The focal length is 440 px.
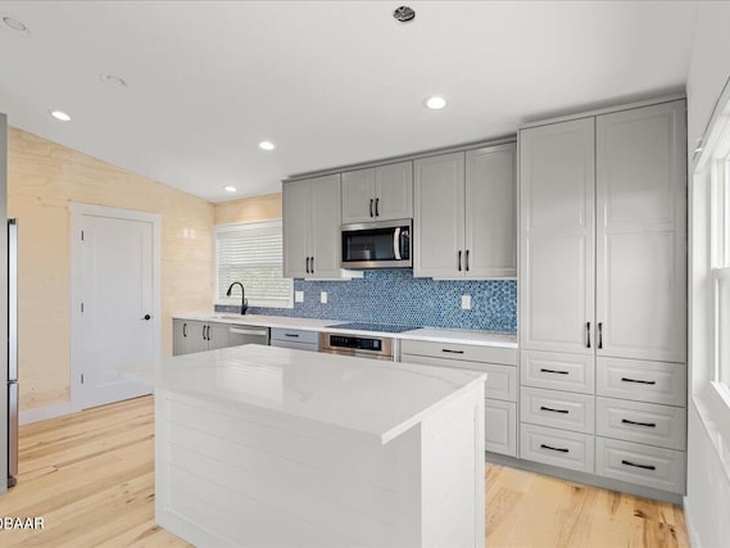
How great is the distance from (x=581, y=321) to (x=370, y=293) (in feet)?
6.72

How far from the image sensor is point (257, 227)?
529 cm

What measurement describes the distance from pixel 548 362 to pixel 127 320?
4.19m

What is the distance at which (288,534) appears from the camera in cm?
186

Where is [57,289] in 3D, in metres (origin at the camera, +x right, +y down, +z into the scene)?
(-2.96, 0.15, 4.13)

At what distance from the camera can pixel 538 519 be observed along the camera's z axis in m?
2.50

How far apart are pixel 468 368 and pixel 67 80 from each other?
11.5ft

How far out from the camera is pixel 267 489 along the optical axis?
192 cm

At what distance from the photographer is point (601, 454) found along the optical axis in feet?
9.17

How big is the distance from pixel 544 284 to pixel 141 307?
4165 millimetres

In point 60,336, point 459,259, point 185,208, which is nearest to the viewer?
point 459,259

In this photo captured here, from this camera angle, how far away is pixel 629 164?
271 cm

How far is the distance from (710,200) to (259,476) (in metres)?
2.45

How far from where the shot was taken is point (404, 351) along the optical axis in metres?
3.50

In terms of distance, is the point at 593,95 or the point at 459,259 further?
the point at 459,259

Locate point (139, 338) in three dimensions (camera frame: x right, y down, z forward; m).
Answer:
(-2.52, 0.71, 4.82)

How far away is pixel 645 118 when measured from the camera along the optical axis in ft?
8.76

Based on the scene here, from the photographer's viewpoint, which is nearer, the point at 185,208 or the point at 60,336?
the point at 60,336

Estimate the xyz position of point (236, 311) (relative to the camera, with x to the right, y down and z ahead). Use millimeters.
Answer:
(-1621, 468, 5494)

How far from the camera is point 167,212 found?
5160 mm

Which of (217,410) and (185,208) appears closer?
(217,410)

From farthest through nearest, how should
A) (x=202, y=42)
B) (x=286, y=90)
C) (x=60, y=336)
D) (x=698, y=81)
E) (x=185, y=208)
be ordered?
(x=185, y=208) > (x=60, y=336) > (x=286, y=90) > (x=202, y=42) > (x=698, y=81)

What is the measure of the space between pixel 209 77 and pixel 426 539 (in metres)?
2.81
